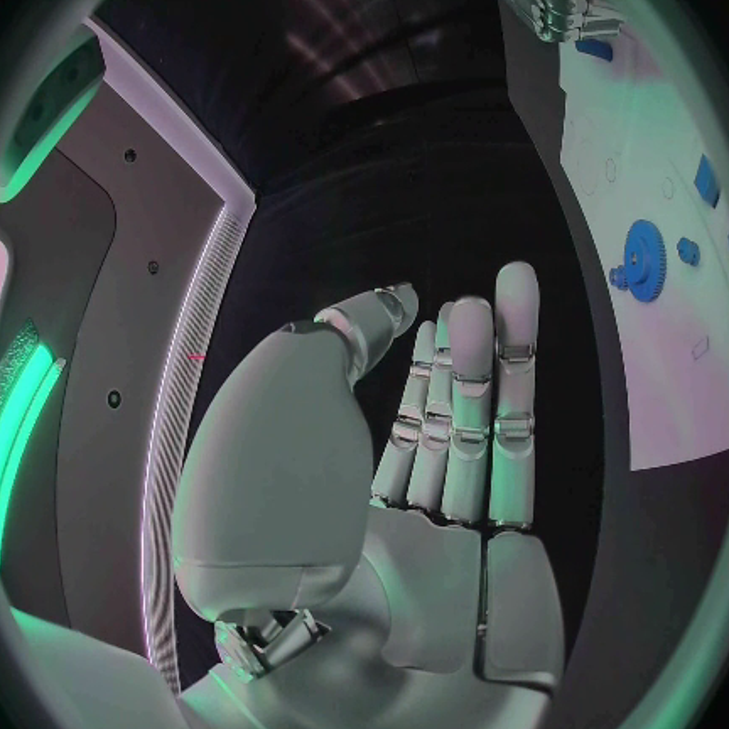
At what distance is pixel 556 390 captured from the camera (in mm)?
464

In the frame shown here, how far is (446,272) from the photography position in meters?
0.748

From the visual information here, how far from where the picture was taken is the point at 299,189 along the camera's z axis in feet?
4.438

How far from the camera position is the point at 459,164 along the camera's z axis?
84.3cm

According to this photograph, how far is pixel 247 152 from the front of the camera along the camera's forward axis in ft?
4.650

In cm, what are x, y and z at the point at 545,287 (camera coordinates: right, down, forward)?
(57.3, -19.8, 57.9)

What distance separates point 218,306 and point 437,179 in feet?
4.854

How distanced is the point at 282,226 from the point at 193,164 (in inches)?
33.39

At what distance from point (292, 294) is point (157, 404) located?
41.78 inches

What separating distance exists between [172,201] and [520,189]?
193.5 cm

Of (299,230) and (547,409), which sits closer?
(547,409)

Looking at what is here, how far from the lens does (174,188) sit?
1.038 m

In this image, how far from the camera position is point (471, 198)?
0.776m

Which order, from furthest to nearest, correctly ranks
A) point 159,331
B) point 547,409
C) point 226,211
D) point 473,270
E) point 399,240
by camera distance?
point 226,211 → point 159,331 → point 399,240 → point 473,270 → point 547,409

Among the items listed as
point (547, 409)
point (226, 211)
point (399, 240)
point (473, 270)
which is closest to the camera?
point (547, 409)

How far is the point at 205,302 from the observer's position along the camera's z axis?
4.376 ft

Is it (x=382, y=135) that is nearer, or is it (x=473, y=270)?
(x=473, y=270)

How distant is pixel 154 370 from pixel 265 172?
150.0 cm

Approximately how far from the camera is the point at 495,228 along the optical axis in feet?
2.309

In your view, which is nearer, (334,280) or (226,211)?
(334,280)

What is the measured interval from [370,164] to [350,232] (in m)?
0.419

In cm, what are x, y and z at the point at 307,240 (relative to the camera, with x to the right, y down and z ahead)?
(-29.8, -53.1, 113.4)

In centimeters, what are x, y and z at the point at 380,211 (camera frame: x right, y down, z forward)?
(7.5, -55.8, 96.0)
